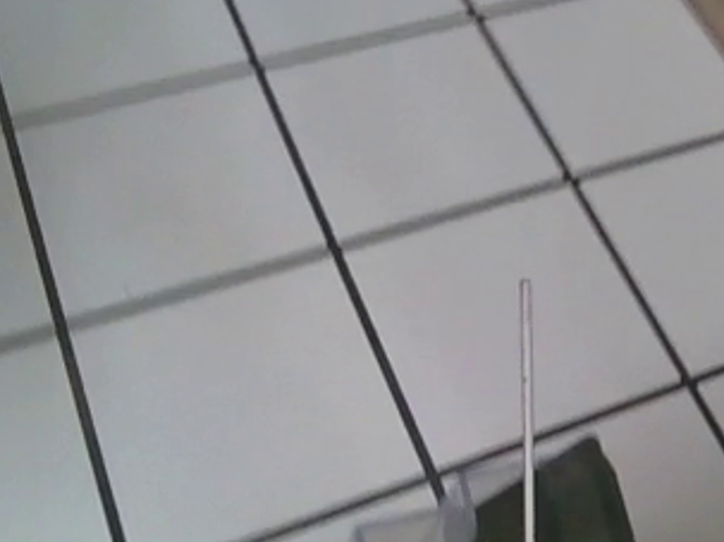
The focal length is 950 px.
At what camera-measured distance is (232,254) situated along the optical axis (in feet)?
1.195

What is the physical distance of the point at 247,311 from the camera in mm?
350

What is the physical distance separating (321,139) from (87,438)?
0.490 feet

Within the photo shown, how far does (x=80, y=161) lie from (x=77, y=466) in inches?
5.10

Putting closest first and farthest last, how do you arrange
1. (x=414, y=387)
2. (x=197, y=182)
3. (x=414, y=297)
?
(x=414, y=387) → (x=414, y=297) → (x=197, y=182)

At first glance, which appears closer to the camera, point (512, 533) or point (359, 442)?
point (512, 533)

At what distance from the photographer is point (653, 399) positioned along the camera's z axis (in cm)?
32.4

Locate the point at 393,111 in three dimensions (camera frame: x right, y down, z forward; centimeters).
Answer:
(1.4, -6.5, 40.3)

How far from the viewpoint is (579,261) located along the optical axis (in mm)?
358

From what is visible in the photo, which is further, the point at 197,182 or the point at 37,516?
the point at 197,182

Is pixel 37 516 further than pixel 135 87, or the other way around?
pixel 135 87

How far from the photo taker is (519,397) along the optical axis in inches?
12.81

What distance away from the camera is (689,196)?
374mm

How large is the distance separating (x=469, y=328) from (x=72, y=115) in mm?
183

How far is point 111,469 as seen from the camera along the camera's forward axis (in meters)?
0.317

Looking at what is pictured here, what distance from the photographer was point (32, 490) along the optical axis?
314 millimetres

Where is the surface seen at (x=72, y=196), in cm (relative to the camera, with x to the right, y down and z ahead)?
(-10.7, -2.6, 38.2)

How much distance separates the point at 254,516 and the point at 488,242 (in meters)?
0.136

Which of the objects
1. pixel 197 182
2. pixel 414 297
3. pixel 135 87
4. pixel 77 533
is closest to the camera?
pixel 77 533

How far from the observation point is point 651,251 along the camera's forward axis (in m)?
0.359

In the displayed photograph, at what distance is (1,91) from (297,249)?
14.2 centimetres

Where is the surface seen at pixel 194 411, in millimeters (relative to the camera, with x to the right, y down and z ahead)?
(-56, 48, 328)

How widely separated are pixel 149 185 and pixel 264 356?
3.53 inches
